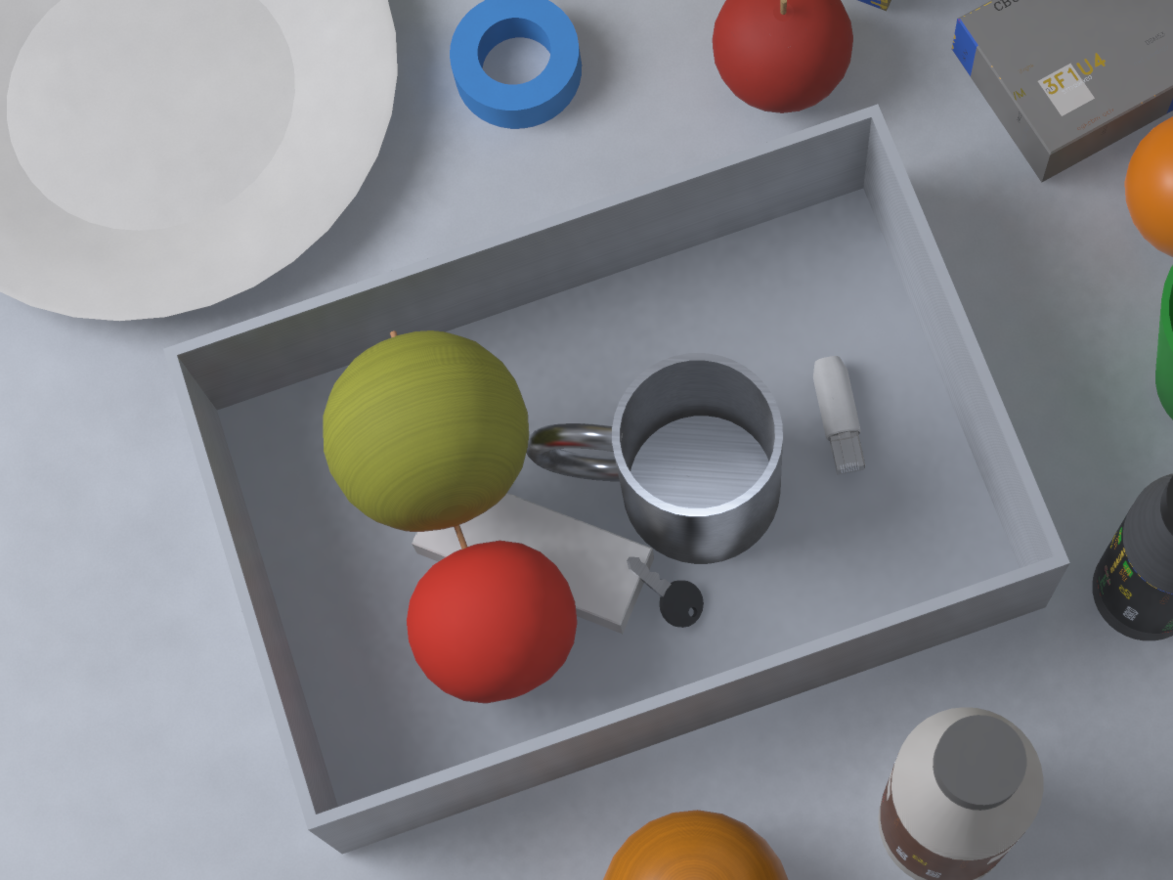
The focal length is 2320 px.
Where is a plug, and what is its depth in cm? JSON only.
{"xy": [839, 414], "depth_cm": 95.0}
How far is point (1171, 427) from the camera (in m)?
0.954
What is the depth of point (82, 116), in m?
1.025
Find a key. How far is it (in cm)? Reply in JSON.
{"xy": [671, 595], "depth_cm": 93.3}
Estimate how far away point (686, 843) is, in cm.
85.7
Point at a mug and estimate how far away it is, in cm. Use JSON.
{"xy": [683, 456], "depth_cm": 95.8}
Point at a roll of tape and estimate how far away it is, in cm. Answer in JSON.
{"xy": [531, 94], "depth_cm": 99.7}
